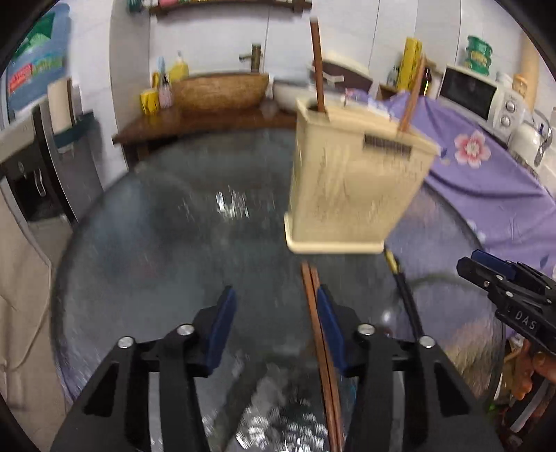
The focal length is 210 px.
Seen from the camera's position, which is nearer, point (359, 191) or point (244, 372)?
point (244, 372)

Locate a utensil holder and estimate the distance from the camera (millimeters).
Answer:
(351, 187), 187 millimeters

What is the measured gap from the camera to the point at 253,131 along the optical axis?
0.53 meters

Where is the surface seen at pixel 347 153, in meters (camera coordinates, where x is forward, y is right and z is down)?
(0.161, 0.058, -0.066)

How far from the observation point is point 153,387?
0.424 ft

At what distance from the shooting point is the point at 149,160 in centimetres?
39.3

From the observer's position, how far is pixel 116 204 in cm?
28.7

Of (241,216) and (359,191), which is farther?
(241,216)

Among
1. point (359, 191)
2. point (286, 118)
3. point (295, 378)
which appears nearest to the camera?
point (295, 378)

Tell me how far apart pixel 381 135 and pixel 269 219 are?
7.20 inches

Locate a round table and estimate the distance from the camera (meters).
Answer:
(166,243), 0.244 meters

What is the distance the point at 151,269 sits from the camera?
215mm

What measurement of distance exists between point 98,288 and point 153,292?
8.3 cm

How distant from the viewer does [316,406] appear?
5.34 inches

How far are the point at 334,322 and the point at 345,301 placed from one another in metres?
0.14

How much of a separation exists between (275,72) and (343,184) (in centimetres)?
104.3

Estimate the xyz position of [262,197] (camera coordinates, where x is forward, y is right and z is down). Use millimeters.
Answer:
(323, -22, -56)

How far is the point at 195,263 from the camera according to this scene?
0.23 m

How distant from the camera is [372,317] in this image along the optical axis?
0.654ft
